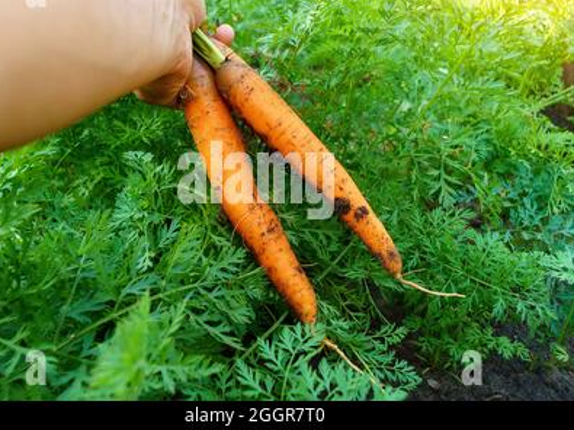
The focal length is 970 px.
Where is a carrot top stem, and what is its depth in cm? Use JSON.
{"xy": [207, 50], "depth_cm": 52.3}
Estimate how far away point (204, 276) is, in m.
0.47
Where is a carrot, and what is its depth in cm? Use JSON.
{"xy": [304, 144], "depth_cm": 52.2}
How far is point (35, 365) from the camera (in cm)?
41.2
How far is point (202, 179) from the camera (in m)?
0.52
